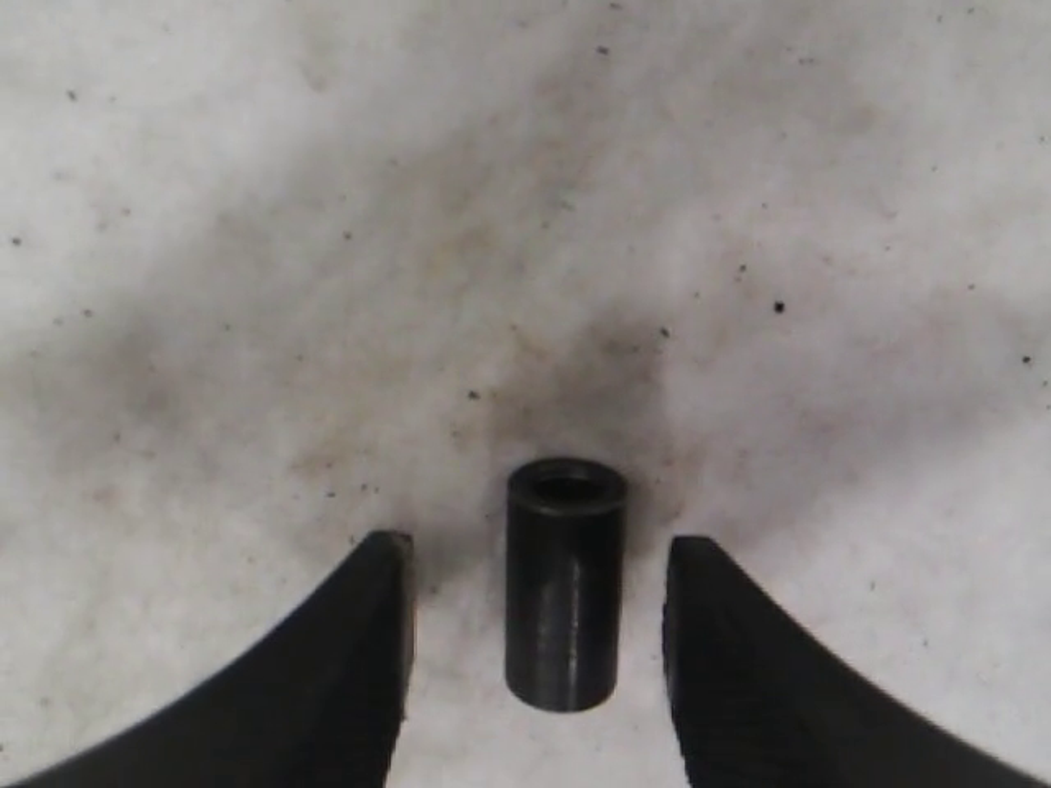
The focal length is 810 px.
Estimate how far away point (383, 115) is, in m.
0.104
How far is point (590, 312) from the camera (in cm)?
11.7
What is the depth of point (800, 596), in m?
0.137
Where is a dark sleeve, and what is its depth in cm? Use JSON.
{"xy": [565, 600], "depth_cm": 11.5}
